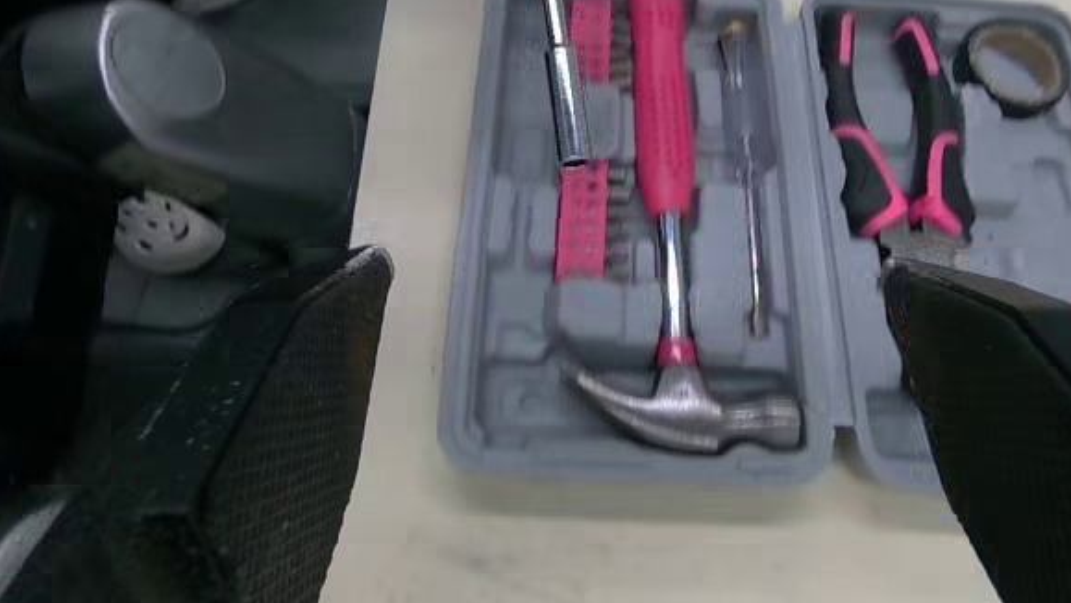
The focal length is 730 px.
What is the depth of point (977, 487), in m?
0.079
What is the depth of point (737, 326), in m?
0.238
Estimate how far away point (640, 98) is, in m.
0.274
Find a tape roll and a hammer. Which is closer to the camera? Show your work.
Tape roll: pixel (1005, 56), depth ≈ 30.0 cm
Hammer: pixel (681, 417), depth ≈ 22.4 cm
Compare the depths: 22.4 < 30.0
Answer: hammer
